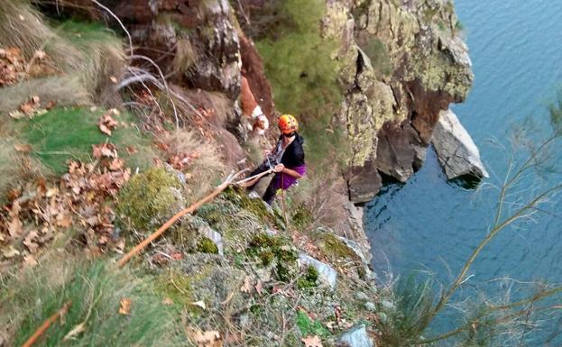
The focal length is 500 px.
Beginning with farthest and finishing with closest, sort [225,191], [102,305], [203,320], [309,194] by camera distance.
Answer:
[309,194] → [225,191] → [203,320] → [102,305]

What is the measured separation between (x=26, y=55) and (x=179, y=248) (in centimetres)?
291

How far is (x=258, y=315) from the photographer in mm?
4117

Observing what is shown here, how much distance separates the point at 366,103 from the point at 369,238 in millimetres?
5545

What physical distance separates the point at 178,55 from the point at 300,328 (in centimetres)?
444

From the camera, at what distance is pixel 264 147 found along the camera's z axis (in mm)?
9617

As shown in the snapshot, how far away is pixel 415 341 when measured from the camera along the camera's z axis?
17.5 feet

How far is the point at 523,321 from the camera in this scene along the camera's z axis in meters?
6.42

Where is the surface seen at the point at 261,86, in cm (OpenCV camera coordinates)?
(-43, -191, 1103)

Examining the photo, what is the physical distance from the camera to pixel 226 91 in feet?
27.3

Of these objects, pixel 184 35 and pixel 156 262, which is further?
pixel 184 35

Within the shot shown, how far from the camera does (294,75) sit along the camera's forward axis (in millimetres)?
12992

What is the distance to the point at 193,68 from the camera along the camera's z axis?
7578mm

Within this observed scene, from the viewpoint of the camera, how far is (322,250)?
257 inches

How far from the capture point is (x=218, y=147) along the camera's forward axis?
24.1ft

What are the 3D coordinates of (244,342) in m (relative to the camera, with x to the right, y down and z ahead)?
(-0.27, 1.27, 3.77)

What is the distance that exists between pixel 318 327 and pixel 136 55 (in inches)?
170

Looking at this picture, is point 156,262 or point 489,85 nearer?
point 156,262

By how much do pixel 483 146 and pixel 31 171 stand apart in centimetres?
2076

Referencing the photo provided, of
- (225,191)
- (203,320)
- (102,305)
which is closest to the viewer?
(102,305)

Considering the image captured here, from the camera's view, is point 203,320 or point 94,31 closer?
point 203,320

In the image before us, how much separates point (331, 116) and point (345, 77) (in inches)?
50.5

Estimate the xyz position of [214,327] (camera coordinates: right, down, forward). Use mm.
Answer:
(-496, 1145, 3744)
